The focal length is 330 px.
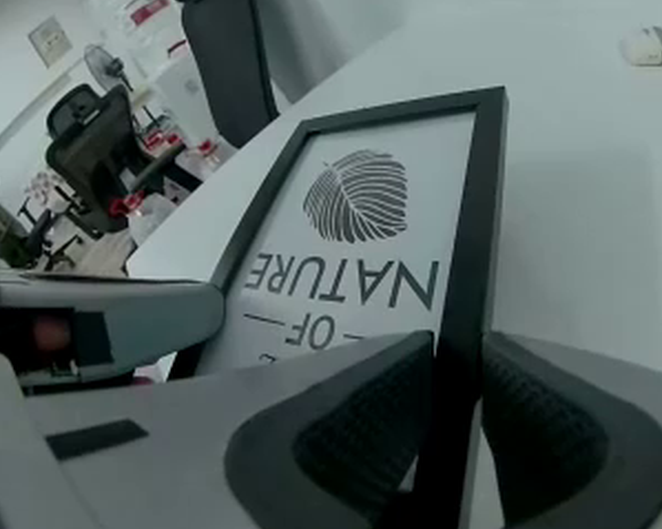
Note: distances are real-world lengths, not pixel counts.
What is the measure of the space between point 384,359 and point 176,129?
7.568ft

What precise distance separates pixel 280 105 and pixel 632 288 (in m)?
1.391

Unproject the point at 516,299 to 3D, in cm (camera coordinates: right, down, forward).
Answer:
(10.1, 2.5, 17.2)

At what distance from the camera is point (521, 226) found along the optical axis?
0.622 feet

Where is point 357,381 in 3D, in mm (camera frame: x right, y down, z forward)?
(6, 30, 87)

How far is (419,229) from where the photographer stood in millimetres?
143

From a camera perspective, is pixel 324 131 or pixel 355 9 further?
pixel 355 9

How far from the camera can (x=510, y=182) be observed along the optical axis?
0.211 m

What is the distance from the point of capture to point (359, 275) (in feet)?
0.502

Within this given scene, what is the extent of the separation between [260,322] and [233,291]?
0.026 metres

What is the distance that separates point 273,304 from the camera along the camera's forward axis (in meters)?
0.175

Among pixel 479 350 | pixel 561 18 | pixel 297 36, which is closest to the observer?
pixel 479 350

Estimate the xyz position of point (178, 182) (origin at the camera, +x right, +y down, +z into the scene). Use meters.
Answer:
(-0.598, -0.284, 1.306)

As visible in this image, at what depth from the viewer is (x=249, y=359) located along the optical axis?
17.5 centimetres

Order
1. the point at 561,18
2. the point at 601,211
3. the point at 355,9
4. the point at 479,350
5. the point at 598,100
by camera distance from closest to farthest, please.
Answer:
the point at 479,350 < the point at 601,211 < the point at 598,100 < the point at 561,18 < the point at 355,9

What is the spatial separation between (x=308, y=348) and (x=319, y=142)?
0.401ft

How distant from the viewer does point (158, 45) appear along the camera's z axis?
54.00 inches

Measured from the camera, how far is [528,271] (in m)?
0.175

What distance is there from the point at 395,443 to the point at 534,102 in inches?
11.43

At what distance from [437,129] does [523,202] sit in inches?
3.61

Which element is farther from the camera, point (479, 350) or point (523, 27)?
point (523, 27)

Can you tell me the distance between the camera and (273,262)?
0.183 m

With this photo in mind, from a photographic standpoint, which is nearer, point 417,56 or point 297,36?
point 417,56
